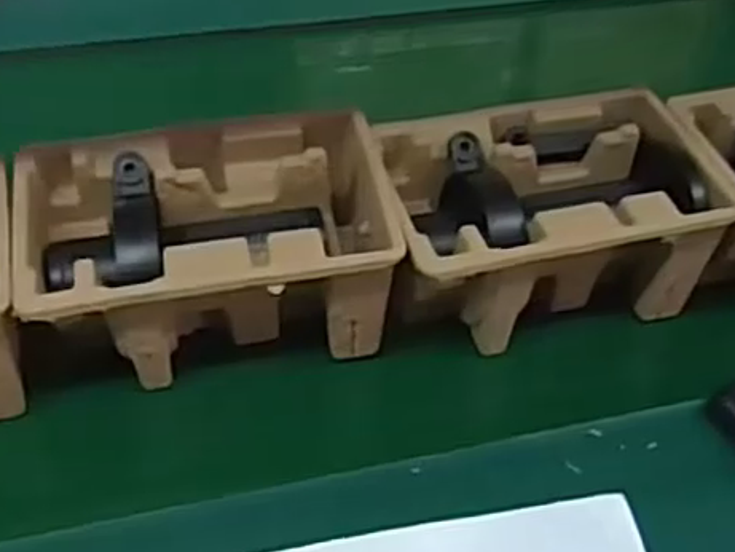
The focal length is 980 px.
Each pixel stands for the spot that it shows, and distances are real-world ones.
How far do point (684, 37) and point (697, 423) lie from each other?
0.682 meters

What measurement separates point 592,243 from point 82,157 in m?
0.327

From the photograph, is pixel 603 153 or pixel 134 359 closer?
pixel 134 359

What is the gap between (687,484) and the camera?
597 millimetres

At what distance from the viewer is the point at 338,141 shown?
681 millimetres

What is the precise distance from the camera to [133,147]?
639 mm

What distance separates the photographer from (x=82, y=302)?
1.826ft

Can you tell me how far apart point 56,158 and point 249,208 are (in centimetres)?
12.8

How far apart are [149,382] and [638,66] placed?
0.819 metres

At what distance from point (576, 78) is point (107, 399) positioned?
811mm

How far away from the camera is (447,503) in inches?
23.51

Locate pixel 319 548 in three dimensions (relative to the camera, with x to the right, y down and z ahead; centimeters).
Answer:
(-2.4, 13.8, 49.4)

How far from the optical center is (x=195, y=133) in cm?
65.5

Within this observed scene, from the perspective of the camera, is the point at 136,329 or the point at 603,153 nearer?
the point at 136,329

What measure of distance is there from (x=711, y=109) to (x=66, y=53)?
0.666 meters

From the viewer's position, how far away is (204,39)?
3.522 feet

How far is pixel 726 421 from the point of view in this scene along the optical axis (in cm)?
61.6

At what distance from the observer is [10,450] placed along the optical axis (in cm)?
69.5

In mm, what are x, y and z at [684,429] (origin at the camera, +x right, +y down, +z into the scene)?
(203, 99, 618)

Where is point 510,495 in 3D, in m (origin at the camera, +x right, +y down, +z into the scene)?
(0.089, 0.137, 0.603)
